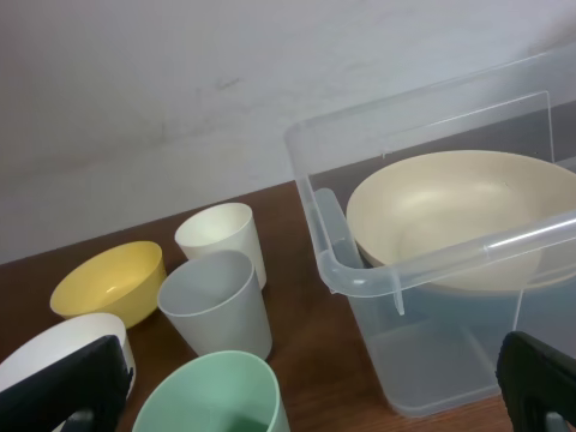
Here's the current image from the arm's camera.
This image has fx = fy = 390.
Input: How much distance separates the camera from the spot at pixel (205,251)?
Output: about 35.7 cm
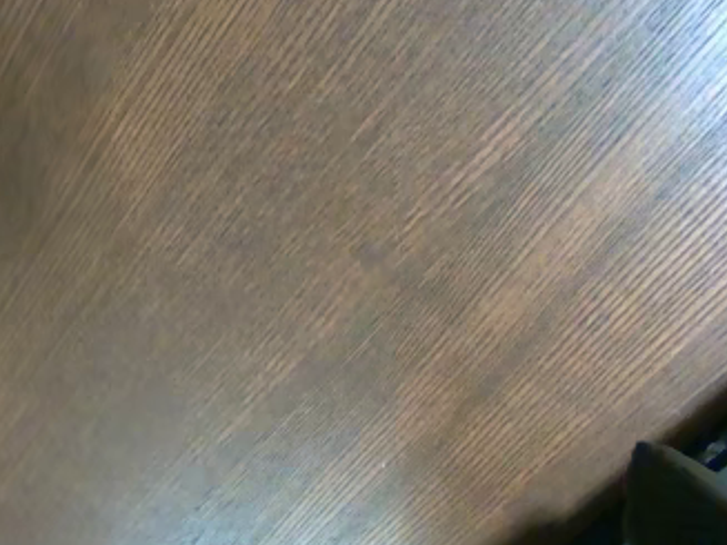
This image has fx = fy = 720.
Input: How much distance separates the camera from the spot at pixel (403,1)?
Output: about 23.8 cm
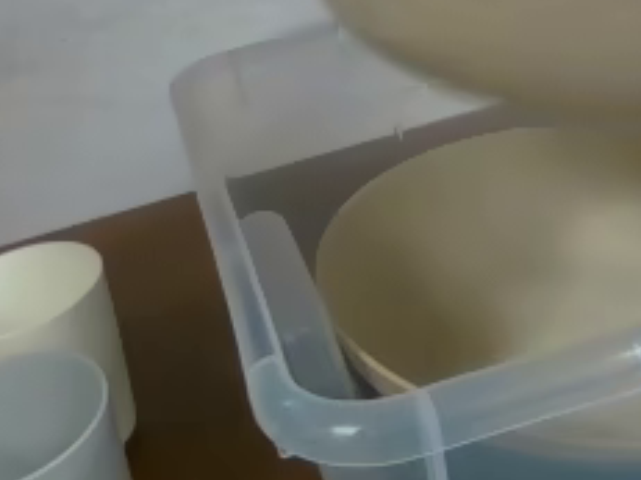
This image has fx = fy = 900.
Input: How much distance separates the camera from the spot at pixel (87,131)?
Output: about 59.6 cm
